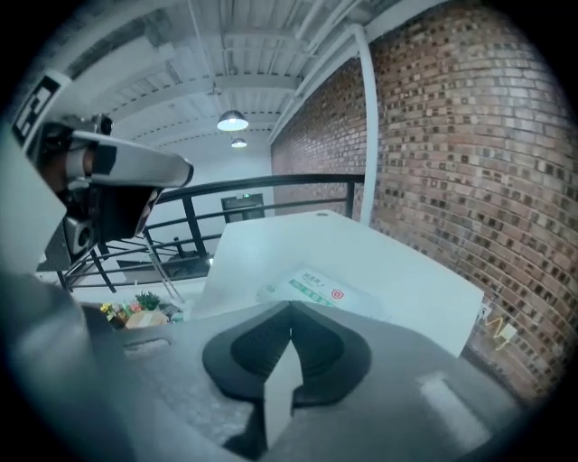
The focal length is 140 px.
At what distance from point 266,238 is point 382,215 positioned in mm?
1110

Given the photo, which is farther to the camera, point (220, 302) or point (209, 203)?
point (209, 203)

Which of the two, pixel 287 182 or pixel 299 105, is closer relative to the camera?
pixel 287 182

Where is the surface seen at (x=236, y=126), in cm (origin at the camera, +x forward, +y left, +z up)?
(181.8, 91.4, 172.9)

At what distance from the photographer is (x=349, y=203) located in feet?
4.114

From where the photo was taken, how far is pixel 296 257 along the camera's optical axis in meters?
0.369

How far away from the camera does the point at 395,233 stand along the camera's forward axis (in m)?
1.003

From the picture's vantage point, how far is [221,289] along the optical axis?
0.266 meters

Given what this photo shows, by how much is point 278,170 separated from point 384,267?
474.5cm

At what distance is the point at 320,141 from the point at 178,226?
5544mm

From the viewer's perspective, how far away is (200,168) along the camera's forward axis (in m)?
4.378

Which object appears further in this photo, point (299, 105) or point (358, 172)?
point (299, 105)

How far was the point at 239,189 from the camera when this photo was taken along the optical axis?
0.917m

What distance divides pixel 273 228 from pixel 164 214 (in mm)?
5911

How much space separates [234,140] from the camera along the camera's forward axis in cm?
353.9

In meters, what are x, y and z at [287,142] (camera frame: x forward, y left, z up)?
(3.106, 0.113, 2.297)

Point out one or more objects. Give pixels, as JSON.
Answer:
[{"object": "pack", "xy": [311, 291]}]

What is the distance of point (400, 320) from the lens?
0.552 ft
